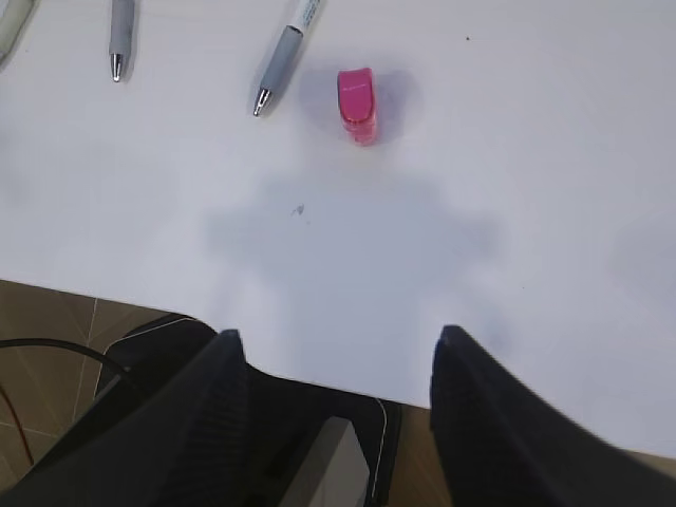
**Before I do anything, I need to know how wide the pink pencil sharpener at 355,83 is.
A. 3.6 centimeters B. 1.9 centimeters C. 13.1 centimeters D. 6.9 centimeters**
B. 1.9 centimeters

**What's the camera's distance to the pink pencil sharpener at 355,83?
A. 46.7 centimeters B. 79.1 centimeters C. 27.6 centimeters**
C. 27.6 centimeters

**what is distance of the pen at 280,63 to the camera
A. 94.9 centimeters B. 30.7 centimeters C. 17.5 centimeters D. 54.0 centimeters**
B. 30.7 centimeters

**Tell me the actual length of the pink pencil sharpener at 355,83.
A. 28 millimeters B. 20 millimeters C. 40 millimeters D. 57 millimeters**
C. 40 millimeters

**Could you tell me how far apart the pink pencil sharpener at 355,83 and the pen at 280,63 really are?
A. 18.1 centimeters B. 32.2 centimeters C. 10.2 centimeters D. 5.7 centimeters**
D. 5.7 centimeters

